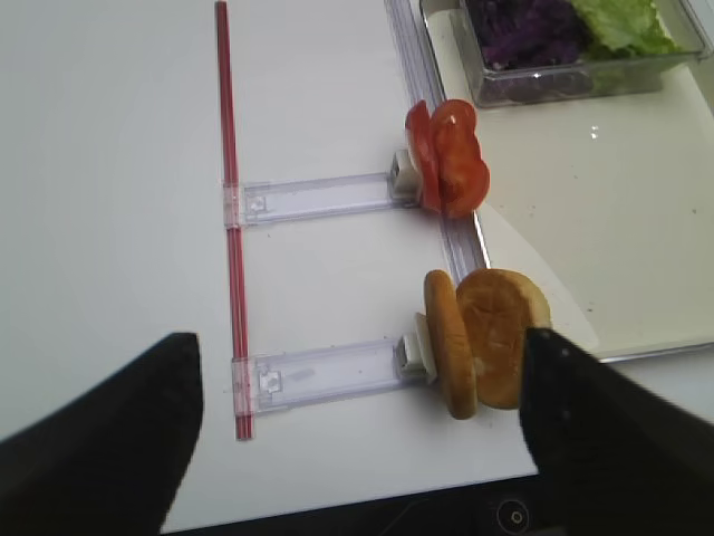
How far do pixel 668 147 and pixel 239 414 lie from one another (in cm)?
40.8

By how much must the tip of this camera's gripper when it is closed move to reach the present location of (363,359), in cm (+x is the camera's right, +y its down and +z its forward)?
(0.2, 5.5, 26.8)

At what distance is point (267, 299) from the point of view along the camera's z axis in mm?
404

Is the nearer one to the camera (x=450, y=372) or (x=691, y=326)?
(x=450, y=372)

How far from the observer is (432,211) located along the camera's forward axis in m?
0.439

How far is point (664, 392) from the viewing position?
0.388m

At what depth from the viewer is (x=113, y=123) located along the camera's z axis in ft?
1.516

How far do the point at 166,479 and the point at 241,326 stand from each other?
0.298 m

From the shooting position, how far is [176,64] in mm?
490

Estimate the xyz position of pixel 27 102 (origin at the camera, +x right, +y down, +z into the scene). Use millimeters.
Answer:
(-281, -119, 467)

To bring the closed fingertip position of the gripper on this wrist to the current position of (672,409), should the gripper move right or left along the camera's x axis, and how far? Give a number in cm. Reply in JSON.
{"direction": "right", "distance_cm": 4.6}

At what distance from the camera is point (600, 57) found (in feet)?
1.575

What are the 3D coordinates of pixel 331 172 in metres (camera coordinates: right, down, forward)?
(-0.022, -0.057, 0.450)

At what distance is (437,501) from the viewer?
15.68 inches

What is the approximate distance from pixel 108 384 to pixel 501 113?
0.443 metres

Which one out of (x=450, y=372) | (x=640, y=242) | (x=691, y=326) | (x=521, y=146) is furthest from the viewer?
(x=521, y=146)

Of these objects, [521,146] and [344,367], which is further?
[521,146]

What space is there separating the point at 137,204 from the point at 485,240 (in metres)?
0.275

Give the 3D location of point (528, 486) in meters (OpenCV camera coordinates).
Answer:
(0.121, 0.174, 0.392)

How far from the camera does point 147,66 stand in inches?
19.19

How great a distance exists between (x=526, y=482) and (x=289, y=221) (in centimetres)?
25.6

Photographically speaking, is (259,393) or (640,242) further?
(640,242)

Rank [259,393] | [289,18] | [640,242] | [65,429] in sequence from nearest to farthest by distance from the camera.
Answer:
[65,429]
[259,393]
[640,242]
[289,18]

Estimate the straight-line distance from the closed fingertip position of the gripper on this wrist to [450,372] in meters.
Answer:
0.193

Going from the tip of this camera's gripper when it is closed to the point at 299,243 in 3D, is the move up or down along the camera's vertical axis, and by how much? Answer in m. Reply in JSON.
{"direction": "up", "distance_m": 0.027}

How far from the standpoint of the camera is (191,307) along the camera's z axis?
400mm

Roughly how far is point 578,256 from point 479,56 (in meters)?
0.181
